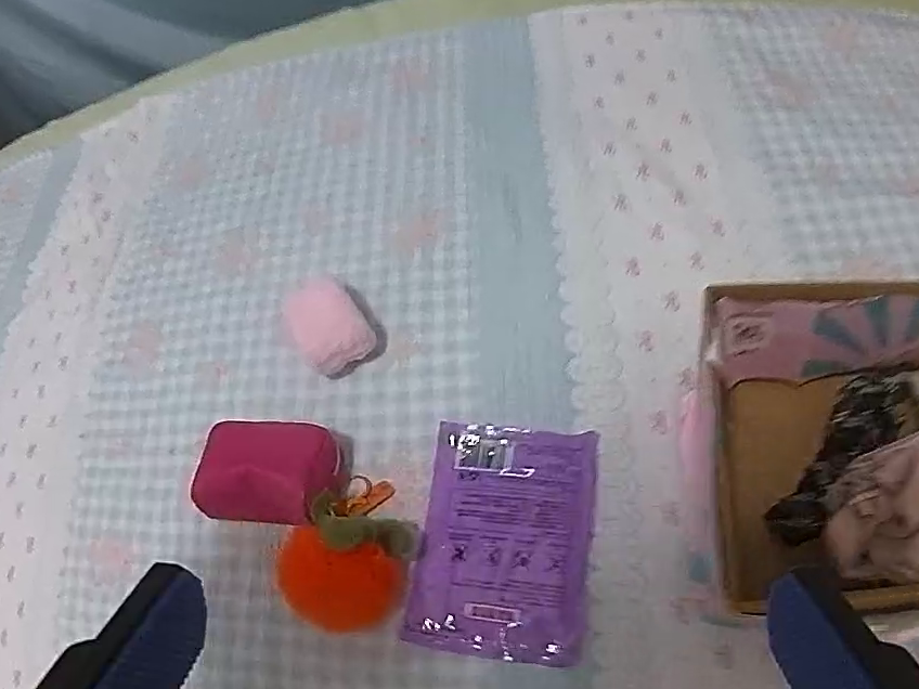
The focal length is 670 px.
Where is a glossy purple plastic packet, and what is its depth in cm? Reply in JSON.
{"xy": [495, 588], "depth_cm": 37.5}
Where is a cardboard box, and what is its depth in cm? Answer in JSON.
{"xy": [773, 388], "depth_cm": 39.0}
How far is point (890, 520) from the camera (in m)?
0.29
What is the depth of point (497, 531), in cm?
39.1
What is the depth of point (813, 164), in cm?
46.7
